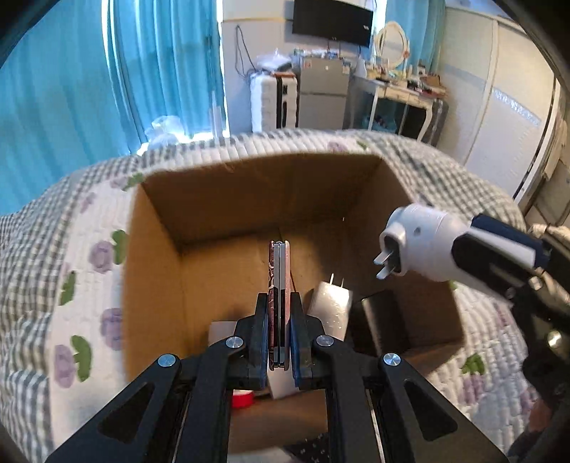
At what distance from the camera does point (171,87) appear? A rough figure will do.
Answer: 137 cm
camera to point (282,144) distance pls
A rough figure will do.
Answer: 35 cm
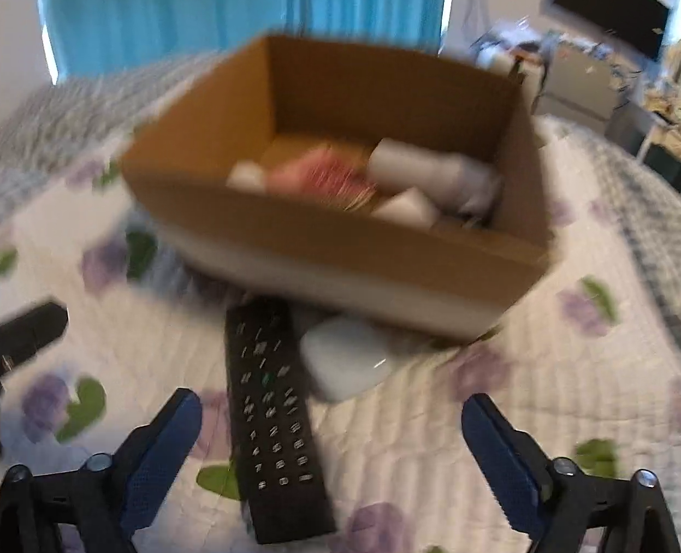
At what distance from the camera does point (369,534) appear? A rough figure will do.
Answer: 14 cm
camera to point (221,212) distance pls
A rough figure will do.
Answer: 15 cm
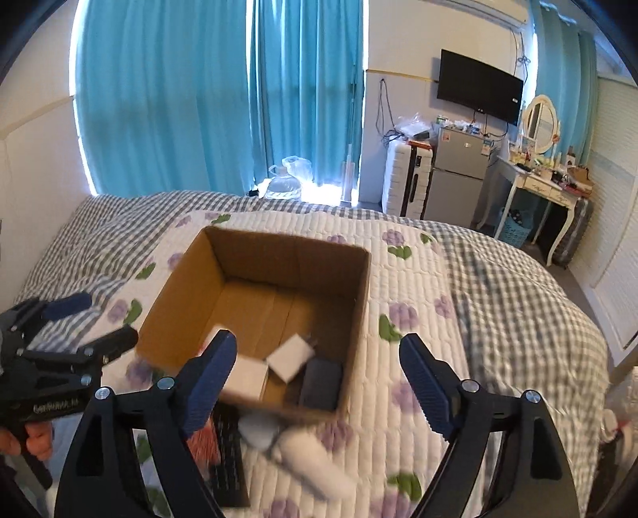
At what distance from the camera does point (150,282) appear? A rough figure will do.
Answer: 36 cm
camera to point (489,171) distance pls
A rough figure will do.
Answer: 152 cm
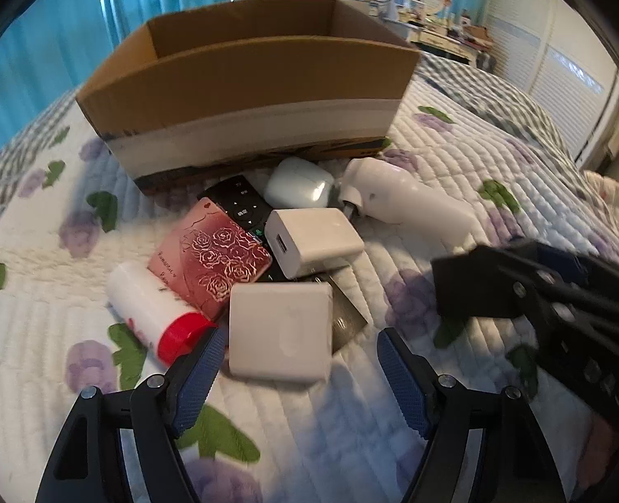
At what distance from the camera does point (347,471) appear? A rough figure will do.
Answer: 9 cm
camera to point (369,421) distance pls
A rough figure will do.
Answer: 11 cm
